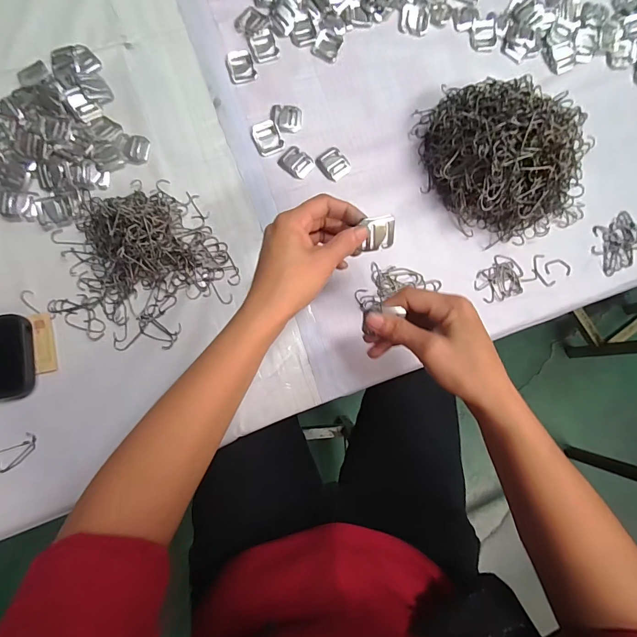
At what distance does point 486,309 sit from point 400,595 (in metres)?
0.302

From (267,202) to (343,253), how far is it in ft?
0.518

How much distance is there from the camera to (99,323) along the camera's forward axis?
0.379m

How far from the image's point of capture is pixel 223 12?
0.432 metres

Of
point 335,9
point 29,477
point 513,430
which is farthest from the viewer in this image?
point 335,9

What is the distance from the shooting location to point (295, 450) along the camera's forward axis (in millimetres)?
518

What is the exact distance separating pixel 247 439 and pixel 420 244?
33.6 centimetres

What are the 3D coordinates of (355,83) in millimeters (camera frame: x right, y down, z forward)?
(45, -283, 439)

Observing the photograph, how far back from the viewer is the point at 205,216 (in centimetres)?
40.3

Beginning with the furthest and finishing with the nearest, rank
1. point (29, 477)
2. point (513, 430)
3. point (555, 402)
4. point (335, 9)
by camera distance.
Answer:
point (555, 402) → point (335, 9) → point (29, 477) → point (513, 430)

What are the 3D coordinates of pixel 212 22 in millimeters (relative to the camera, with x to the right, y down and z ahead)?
(-125, -350, 431)

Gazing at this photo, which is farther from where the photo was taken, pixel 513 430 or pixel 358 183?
pixel 358 183

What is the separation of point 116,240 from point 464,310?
32.8 centimetres

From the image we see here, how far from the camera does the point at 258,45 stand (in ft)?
1.414

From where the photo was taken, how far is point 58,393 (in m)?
0.368

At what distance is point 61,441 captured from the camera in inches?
14.32

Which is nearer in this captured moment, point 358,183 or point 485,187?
point 485,187

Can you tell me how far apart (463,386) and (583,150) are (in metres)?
0.297

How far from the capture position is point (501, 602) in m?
0.329

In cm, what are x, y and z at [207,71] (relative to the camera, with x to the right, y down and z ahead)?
(-12.9, -28.7, 42.3)

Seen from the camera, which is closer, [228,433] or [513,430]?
[513,430]

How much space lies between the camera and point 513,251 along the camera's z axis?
17.02 inches

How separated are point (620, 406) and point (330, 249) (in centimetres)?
140.6
